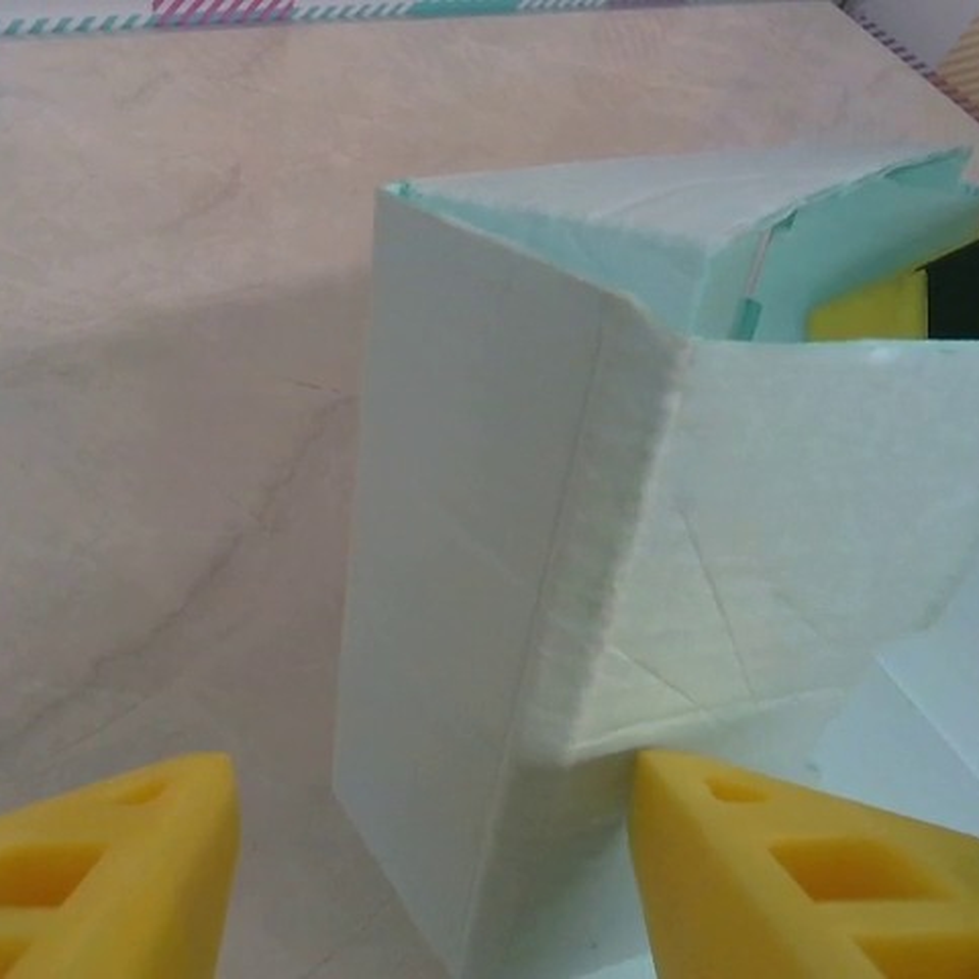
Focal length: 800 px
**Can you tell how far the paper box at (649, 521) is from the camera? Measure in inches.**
3 inches.

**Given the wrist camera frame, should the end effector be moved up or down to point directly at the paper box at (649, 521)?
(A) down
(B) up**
B

